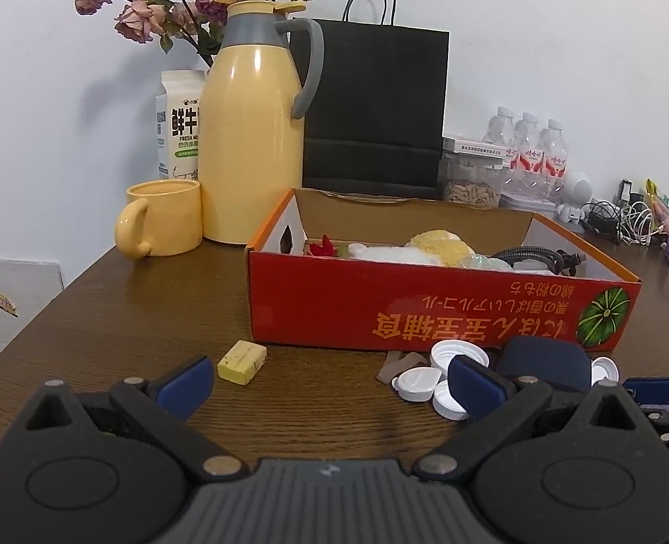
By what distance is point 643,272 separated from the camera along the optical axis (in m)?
0.478

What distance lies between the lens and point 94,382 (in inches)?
8.05

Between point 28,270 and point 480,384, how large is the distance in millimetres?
1024

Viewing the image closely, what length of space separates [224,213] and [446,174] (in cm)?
36.8

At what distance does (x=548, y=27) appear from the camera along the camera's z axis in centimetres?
56.1

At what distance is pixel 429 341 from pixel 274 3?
415mm

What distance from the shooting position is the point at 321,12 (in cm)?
55.3

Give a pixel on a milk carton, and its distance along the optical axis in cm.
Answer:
(178, 125), 46.1 cm

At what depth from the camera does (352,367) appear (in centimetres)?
24.9

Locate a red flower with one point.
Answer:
(322,247)

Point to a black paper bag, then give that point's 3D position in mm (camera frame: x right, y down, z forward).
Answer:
[376, 105], at (66, -259, 535)

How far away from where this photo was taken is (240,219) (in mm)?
435

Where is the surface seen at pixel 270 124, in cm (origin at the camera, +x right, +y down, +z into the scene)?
(-7.5, -17.2, 40.4)

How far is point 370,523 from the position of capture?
0.152ft

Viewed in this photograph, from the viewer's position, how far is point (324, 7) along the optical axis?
21.65 inches

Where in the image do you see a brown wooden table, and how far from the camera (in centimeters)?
[136,313], 29.0 centimeters

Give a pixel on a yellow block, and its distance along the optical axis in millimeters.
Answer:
(241, 362), 226 millimeters

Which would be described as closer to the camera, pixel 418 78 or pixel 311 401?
pixel 311 401

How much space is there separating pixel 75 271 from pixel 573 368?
937mm

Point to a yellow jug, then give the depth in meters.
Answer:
[250,135], 0.402 meters

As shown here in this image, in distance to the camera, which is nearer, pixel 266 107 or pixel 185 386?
pixel 185 386

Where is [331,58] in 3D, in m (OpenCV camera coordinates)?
(-0.004, -0.332, 0.508)
